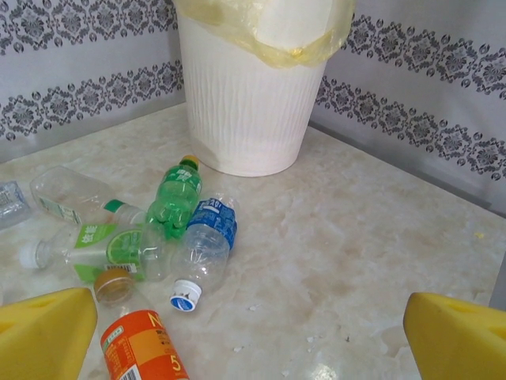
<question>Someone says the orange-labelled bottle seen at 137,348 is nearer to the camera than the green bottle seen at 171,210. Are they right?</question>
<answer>yes</answer>
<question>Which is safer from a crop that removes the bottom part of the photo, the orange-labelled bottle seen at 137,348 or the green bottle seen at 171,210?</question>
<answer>the green bottle</answer>
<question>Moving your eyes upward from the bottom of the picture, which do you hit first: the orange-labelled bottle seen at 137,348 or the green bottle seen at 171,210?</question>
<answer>the orange-labelled bottle</answer>
